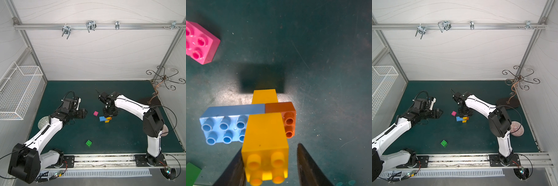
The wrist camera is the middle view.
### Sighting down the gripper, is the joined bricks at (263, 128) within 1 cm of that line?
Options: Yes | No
No

